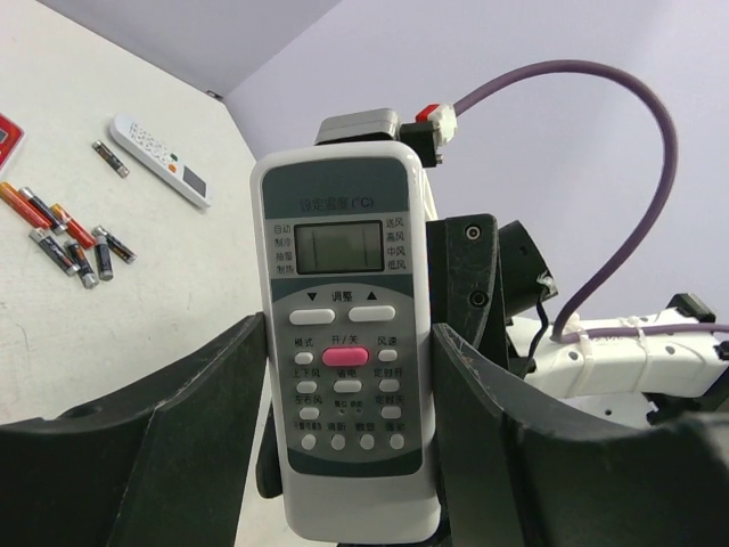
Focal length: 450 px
- Estimate how far from the lens pixel (530, 290) is.
- 10.7 inches
- depth from camera for pixel (409, 269)
- 5.4 inches
- Does pixel (680, 171) sit beyond the 57 inches mark from the camera?
- no
- camera to pixel (281, 523) distance pls
- 16.2 inches
- Depth comparison between pixel (164, 478) and pixel (314, 368): which is farther?
- pixel (314, 368)
